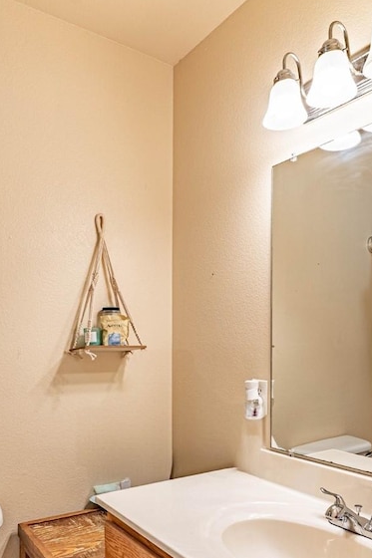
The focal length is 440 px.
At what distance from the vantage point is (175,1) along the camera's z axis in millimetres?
1788

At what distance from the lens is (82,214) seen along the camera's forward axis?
1804mm

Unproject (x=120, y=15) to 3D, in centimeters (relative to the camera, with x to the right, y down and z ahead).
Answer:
(-26, -98, 185)

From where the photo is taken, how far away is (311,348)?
4.56ft

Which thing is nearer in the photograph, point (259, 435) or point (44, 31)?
point (259, 435)

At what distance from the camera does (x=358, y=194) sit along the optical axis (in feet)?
4.40

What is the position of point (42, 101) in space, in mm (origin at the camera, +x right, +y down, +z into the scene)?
(-550, -658, 1777)

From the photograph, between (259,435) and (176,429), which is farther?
(176,429)

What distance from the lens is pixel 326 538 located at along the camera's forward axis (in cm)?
104

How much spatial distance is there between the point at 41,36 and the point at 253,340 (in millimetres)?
1392

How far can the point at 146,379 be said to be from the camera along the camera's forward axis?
188 centimetres

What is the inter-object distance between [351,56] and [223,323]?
35.2 inches

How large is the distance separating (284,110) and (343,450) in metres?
1.00

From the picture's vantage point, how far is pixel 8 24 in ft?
5.70

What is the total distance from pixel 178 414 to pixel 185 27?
5.13 feet

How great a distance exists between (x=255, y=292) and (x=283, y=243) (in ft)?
0.62

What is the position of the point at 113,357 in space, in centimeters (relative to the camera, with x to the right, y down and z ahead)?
(-30, 33, 180)

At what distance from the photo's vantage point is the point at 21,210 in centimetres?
166

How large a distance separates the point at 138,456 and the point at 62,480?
1.15ft

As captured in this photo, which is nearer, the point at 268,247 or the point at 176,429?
the point at 268,247

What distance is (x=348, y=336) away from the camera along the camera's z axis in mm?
1294
